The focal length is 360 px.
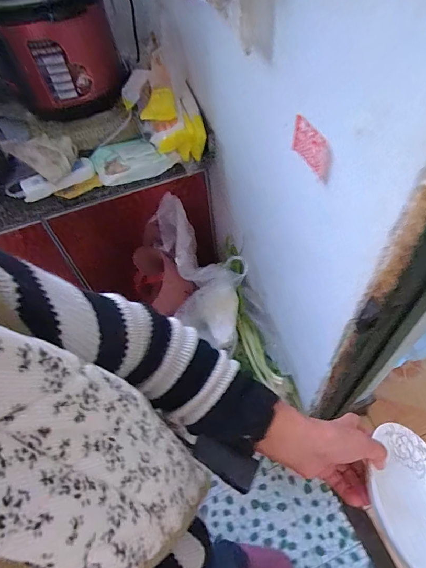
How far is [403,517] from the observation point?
0.394 meters

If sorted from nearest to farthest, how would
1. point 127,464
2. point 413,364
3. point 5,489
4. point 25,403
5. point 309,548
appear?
point 5,489
point 25,403
point 127,464
point 309,548
point 413,364

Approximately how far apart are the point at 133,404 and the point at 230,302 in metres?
0.716

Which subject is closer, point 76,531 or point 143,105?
point 76,531

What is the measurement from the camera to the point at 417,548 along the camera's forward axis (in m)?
0.365

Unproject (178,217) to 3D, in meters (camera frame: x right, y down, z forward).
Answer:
(-0.098, -0.188, 1.041)

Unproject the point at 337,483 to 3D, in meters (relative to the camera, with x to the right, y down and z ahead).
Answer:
(0.146, 0.233, 0.395)

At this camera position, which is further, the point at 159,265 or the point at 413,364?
the point at 413,364

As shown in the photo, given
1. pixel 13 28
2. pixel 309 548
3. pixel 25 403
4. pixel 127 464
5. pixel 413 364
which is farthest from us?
pixel 413 364

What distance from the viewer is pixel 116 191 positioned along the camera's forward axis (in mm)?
920

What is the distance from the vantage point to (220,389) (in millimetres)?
349

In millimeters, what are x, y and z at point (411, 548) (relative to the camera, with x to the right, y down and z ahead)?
(216, 289, 362)

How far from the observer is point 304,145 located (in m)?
0.510

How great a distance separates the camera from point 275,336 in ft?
3.147

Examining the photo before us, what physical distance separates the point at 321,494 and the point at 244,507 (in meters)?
0.255

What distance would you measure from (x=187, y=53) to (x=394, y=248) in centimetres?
72.0

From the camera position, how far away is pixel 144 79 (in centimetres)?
86.9

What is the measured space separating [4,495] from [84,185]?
2.691 ft

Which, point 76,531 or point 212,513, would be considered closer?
point 76,531

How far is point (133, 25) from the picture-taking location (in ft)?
3.278

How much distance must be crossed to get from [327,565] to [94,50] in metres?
1.537

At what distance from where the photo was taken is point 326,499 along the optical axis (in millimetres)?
1110

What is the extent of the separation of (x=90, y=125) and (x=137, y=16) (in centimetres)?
31.2
